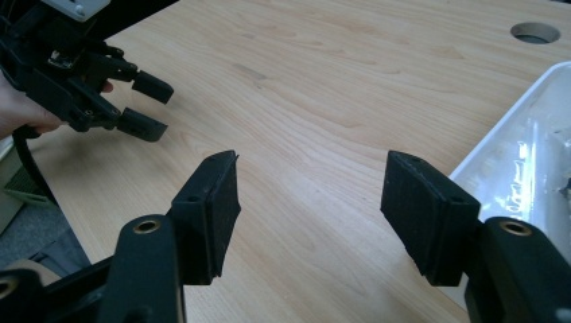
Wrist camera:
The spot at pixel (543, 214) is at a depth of 21.0 cm.
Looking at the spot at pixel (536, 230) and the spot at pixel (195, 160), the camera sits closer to the spot at pixel (536, 230).
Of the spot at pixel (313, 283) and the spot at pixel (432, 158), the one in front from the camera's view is the spot at pixel (313, 283).
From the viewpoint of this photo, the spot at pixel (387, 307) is 19.6 cm away.
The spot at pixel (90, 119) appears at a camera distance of 24.2 cm.
